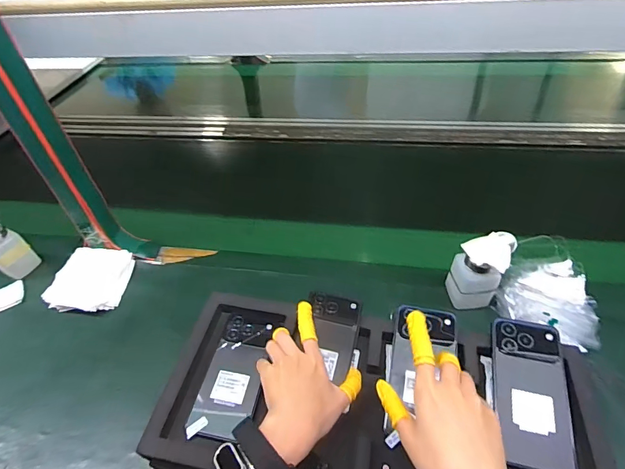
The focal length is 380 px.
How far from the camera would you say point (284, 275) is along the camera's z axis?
66.9cm

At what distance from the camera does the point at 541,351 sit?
1.513ft

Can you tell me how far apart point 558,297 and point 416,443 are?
1.238 feet

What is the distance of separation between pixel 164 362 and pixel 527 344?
497mm

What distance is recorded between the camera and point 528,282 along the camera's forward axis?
588mm

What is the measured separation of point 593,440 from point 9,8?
824 mm

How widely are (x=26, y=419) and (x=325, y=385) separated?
1.363 ft

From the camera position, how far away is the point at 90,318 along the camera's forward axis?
59.3 cm

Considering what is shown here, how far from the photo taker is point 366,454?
40.6 cm

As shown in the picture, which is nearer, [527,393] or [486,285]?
[527,393]

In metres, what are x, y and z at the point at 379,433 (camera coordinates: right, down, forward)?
(0.074, 0.222, 0.428)

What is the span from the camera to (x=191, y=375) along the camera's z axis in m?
0.48

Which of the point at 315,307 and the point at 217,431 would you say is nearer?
the point at 217,431

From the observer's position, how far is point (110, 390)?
52.8 cm

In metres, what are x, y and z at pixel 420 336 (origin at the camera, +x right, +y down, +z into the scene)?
(0.106, 0.101, 0.380)

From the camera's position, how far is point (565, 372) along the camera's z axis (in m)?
0.44

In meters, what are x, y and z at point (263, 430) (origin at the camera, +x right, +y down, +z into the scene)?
(-0.046, 0.180, 0.349)

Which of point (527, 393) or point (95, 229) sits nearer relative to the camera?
point (527, 393)

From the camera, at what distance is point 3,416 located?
0.50 m

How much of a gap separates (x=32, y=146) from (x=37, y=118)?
54mm

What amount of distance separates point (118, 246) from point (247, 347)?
0.34 m

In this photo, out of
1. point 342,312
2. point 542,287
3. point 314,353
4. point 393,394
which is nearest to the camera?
point 393,394

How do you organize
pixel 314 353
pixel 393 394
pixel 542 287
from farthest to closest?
1. pixel 542 287
2. pixel 314 353
3. pixel 393 394
